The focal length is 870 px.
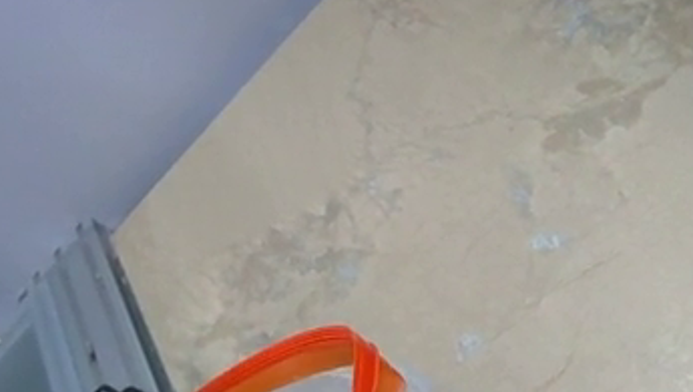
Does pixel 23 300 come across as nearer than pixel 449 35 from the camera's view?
No

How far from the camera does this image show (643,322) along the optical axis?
1.353 feet

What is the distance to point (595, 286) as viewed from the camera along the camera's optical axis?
43.8 cm

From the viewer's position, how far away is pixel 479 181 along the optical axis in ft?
1.704

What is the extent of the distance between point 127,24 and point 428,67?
0.242m

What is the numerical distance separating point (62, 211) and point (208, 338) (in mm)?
216

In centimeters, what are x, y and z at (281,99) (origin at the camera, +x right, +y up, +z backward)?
(-4.9, 7.2, -67.9)

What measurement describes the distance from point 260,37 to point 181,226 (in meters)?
0.169

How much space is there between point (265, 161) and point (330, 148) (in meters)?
0.063

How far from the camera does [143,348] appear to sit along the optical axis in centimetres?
63.0

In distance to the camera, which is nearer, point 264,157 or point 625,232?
point 625,232

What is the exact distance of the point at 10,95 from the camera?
671 mm

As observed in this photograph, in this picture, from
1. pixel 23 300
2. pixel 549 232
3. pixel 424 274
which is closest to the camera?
pixel 549 232

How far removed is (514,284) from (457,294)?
3.7cm

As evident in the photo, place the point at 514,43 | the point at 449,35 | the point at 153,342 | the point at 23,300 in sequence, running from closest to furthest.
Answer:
the point at 514,43 → the point at 449,35 → the point at 153,342 → the point at 23,300

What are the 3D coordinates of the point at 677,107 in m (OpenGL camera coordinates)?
(0.174, 0.046, -0.459)

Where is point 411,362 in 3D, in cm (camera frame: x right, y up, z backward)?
(3.6, -9.4, -48.5)

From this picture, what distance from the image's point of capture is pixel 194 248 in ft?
2.176

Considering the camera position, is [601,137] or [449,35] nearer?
[601,137]

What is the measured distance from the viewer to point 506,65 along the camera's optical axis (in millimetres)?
550

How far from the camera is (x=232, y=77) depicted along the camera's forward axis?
0.739 m

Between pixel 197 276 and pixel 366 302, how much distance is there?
167 mm

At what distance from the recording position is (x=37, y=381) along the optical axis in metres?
0.702
